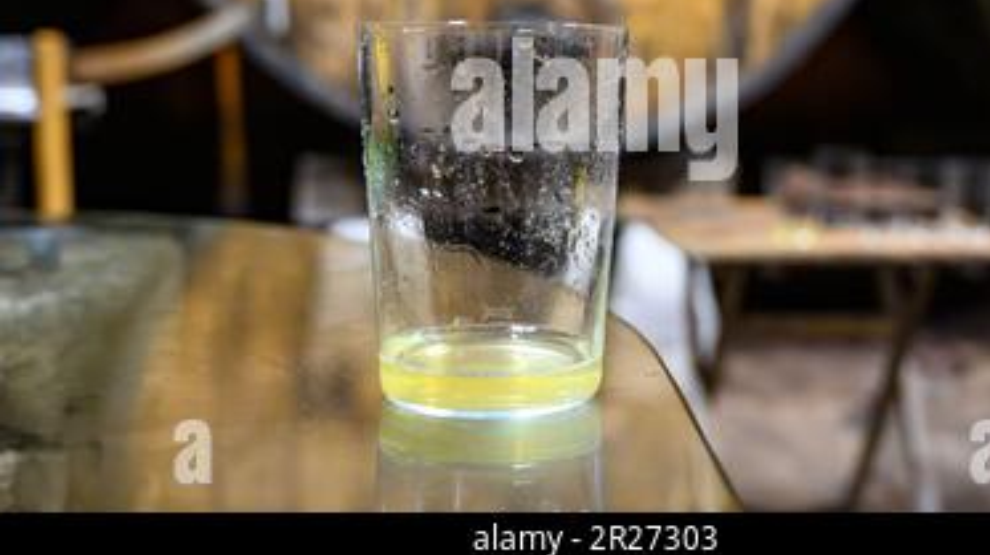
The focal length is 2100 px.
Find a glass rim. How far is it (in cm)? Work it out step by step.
Location: (489, 25)
Opposite edges: (359, 25), (625, 27)
Size in the image = √((625 − 359)² + (27 − 25)²) = 266 px
True size ≈ 8.8 cm
Distance = focal length × true size ÷ size in the image = 2100 × 8.8 ÷ 266 = 69.5 cm
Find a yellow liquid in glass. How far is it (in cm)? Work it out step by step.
Location: (487, 370)
Opposite edges: (383, 367), (601, 370)
Size in the image = √((601 − 383)² + (370 − 367)²) = 218 px
True size ≈ 6.9 cm
Distance = focal length × true size ÷ size in the image = 2100 × 6.9 ÷ 218 = 66.5 cm
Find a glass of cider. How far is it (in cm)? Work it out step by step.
Location: (489, 208)
Opposite edges: (489, 415), (492, 25)
Size in the image = √((492 − 489)² + (415 − 25)²) = 390 px
True size ≈ 13.1 cm
Distance = focal length × true size ÷ size in the image = 2100 × 13.1 ÷ 390 = 70.5 cm
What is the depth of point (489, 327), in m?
0.71
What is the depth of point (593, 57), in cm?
70.1
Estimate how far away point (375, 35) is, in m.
0.70
